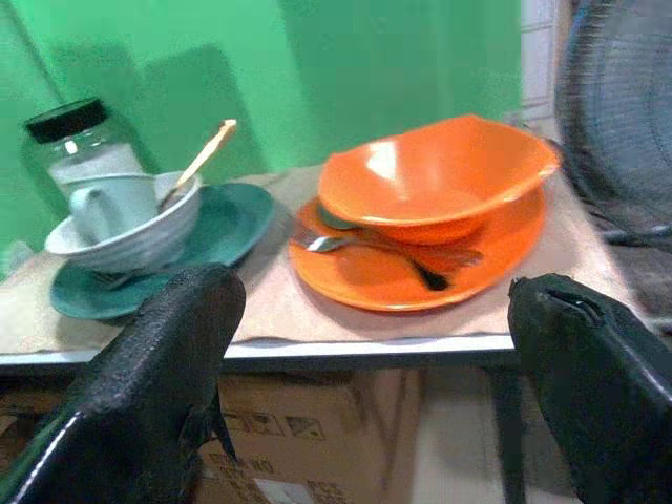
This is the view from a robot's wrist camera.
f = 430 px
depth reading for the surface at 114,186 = 372 mm.
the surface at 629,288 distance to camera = 264 mm.
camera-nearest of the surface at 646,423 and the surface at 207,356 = The surface at 646,423.
